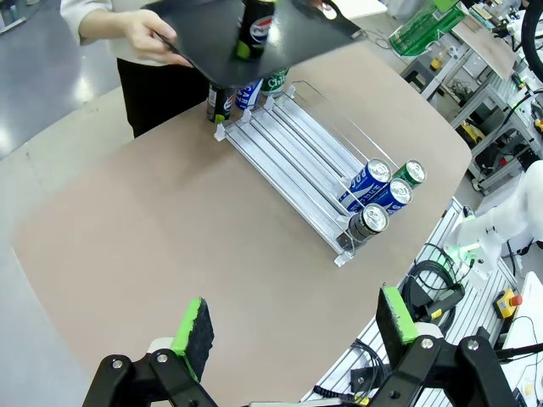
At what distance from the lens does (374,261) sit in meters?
0.619

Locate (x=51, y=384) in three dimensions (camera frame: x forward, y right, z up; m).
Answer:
(0.950, -0.980, -0.791)

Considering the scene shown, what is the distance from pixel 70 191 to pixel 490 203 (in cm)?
253.3

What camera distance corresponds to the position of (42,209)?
19.04 inches

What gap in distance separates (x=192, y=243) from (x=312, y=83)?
54.4cm

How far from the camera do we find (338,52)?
0.901 m

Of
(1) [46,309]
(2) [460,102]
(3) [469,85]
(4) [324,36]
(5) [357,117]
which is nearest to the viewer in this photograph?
(1) [46,309]

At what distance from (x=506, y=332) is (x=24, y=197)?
2.217 meters

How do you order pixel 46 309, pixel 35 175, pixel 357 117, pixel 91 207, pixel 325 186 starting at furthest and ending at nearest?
pixel 35 175, pixel 357 117, pixel 325 186, pixel 91 207, pixel 46 309

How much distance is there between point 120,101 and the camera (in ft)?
5.351

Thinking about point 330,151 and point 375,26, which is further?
point 375,26

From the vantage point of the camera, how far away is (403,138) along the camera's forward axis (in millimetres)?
804

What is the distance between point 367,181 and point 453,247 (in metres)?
0.555

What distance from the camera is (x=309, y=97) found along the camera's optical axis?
0.764 meters

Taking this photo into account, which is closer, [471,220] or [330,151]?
[330,151]

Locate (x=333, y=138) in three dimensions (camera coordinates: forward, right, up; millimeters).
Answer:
(719, 152, 166)

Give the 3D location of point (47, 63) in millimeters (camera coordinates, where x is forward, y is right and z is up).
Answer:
(1615, -1601, 1039)

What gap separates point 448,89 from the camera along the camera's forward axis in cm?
264.5

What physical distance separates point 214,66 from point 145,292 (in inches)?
15.45

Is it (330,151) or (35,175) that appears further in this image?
(35,175)

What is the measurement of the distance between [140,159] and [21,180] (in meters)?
1.294

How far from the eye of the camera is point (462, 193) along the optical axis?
2.126 meters

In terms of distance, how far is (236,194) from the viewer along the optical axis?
600mm
